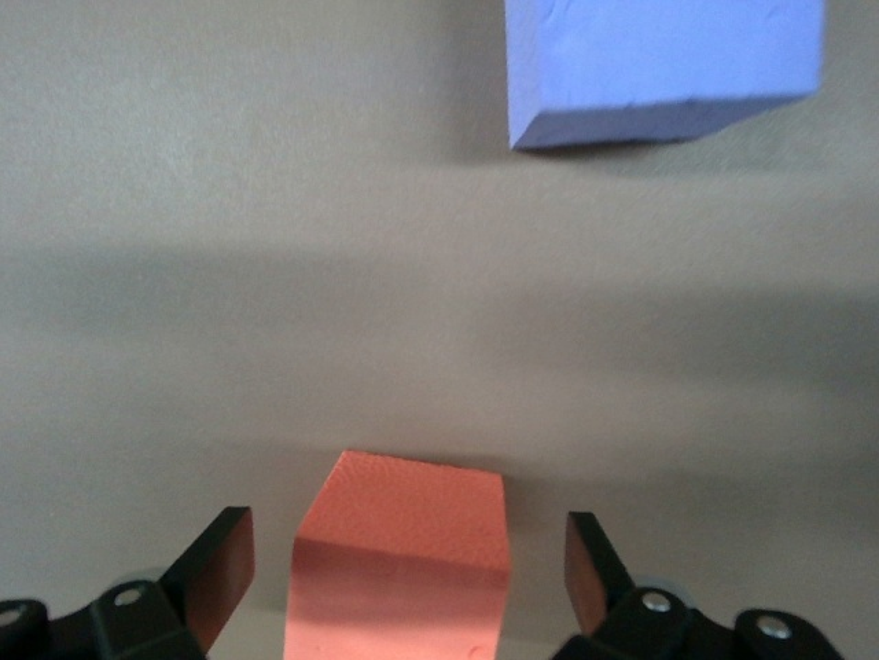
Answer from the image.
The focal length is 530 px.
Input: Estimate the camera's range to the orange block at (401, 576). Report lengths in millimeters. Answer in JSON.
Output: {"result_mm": 140}
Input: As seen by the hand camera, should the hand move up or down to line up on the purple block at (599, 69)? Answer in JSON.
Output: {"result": "up"}
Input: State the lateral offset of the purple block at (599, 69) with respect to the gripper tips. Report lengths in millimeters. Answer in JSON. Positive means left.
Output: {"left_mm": -44}
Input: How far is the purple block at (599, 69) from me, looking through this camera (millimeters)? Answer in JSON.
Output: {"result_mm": 115}
